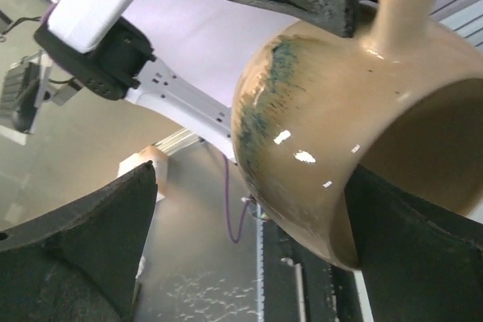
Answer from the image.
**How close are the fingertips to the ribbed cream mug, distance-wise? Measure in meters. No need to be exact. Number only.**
0.07

